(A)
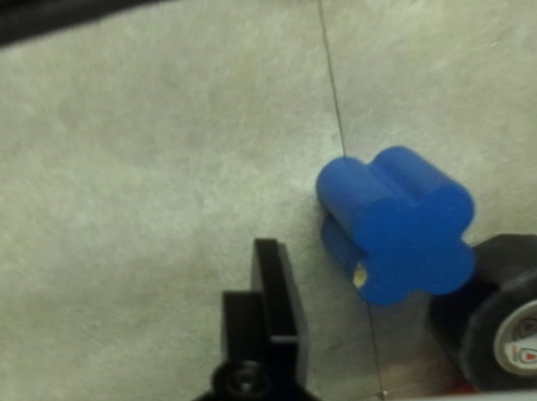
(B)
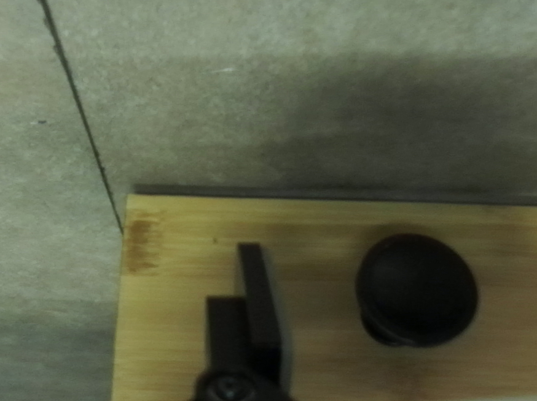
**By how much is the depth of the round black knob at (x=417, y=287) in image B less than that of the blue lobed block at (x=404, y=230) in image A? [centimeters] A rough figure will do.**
3

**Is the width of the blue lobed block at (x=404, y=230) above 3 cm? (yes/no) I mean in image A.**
Yes

